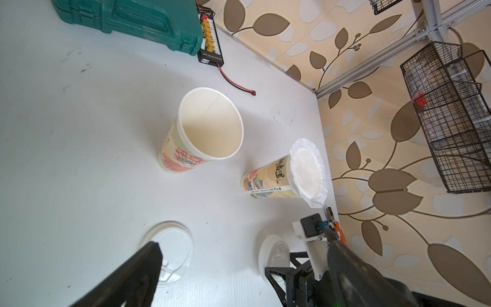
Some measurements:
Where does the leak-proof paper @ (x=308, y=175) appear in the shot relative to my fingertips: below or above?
In the shot, the leak-proof paper @ (x=308, y=175) is above the fingertips.
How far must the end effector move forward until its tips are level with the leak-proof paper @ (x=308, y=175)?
18.8 cm or so.
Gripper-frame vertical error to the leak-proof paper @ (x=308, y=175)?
The gripper should go 8.0 cm down.
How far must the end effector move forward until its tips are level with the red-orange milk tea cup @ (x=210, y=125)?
19.5 cm or so.
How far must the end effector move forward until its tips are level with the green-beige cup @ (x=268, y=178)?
21.4 cm or so.
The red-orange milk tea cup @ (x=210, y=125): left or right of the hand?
Left, no doubt.
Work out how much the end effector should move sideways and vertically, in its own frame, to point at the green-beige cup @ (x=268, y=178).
It's 4.6 cm to the right and 10.2 cm down in the gripper's frame.
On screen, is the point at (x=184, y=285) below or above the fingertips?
The point at (x=184, y=285) appears below the fingertips in the shot.
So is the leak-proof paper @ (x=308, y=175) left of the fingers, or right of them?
Right, I think.
